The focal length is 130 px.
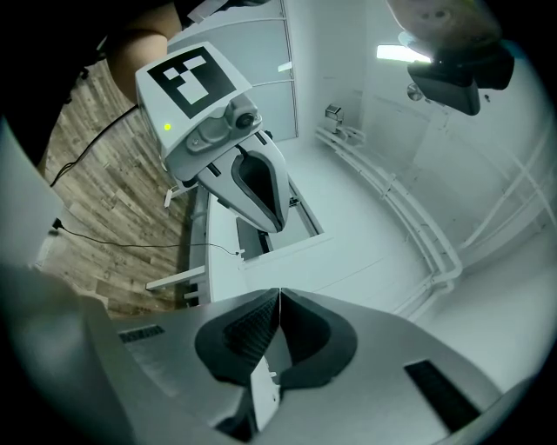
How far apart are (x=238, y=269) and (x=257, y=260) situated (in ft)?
1.058

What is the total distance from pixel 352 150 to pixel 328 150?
1022mm

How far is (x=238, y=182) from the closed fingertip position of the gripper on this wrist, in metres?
0.095

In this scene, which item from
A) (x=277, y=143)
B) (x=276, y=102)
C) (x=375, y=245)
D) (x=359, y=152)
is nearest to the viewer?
(x=375, y=245)

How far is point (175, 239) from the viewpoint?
59.60 inches

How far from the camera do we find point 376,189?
1711 millimetres

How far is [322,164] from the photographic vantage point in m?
2.531

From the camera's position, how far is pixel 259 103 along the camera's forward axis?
2065 mm

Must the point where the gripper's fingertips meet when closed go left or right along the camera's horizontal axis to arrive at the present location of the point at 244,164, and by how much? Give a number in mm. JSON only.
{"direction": "left", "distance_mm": 27}

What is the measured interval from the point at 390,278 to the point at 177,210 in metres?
3.033

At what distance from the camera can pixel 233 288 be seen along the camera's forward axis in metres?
1.031

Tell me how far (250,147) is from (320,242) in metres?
1.614

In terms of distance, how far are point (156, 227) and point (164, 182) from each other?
752 millimetres

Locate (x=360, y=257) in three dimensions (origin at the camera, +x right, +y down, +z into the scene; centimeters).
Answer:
(100.1, 42.3, 141.2)

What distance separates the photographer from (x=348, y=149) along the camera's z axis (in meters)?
2.005

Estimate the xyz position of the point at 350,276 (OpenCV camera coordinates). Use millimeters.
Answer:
(816, 611, 1315)

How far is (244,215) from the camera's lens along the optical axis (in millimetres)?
121

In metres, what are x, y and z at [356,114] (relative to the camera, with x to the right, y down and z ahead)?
(1.821, -2.526, 2.267)

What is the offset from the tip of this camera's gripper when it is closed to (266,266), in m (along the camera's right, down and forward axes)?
(-0.127, 0.472, 1.425)

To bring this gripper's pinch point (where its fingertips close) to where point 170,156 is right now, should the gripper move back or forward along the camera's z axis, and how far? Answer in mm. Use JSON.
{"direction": "back", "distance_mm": 23}

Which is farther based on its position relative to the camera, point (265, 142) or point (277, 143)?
point (277, 143)

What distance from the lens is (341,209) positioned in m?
1.843

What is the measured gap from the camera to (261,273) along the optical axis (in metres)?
1.492

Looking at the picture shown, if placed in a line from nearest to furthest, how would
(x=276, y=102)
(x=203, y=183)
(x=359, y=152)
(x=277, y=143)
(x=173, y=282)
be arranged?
(x=203, y=183) → (x=173, y=282) → (x=359, y=152) → (x=276, y=102) → (x=277, y=143)

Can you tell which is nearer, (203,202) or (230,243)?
(230,243)

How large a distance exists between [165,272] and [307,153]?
3.403 metres

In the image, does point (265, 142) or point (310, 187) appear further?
point (310, 187)
